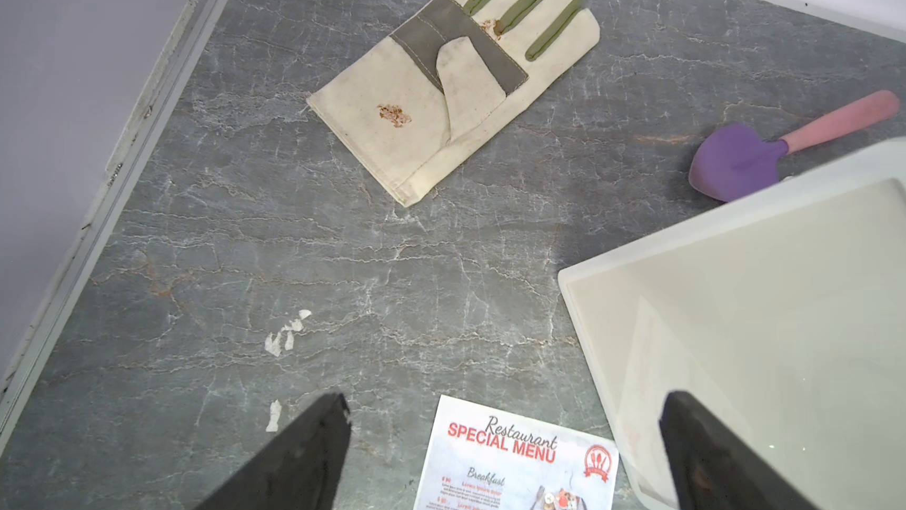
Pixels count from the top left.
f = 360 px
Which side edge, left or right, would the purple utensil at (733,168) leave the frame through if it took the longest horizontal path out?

left

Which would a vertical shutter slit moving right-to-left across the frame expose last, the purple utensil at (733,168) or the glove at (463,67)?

the glove

